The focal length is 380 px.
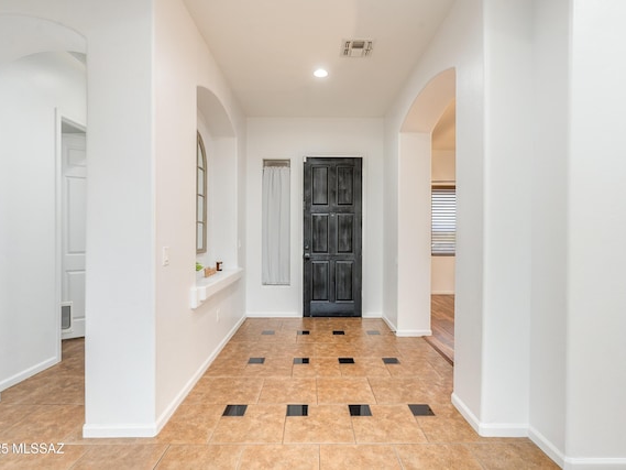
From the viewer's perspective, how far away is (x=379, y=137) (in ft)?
18.5

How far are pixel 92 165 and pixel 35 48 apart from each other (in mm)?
1093

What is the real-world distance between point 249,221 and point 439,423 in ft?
13.1

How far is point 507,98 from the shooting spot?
2266mm

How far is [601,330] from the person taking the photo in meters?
1.90

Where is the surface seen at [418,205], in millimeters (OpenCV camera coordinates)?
(1298, -365, 4592)

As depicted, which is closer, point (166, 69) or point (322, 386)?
point (166, 69)

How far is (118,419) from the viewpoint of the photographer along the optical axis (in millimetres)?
2297

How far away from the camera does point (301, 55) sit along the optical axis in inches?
143

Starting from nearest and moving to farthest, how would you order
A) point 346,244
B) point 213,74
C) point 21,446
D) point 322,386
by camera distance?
point 21,446 < point 322,386 < point 213,74 < point 346,244

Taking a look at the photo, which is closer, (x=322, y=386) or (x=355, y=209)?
(x=322, y=386)

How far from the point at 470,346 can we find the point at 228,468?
64.3 inches

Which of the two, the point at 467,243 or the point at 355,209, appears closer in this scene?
the point at 467,243

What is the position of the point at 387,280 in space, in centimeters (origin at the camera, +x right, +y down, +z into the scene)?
(106, 63, 527)

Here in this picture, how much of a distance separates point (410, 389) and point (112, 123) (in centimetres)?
285

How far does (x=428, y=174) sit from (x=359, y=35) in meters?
1.94

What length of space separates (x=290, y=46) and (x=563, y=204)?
2.66 metres

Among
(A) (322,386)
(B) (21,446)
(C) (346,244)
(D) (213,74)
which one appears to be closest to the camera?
(B) (21,446)

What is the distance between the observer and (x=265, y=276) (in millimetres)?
5679

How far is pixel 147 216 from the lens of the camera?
7.51 ft

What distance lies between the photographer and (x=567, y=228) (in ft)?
6.31

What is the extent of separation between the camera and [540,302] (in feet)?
7.08

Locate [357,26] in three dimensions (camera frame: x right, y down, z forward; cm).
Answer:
(37, -174, 315)
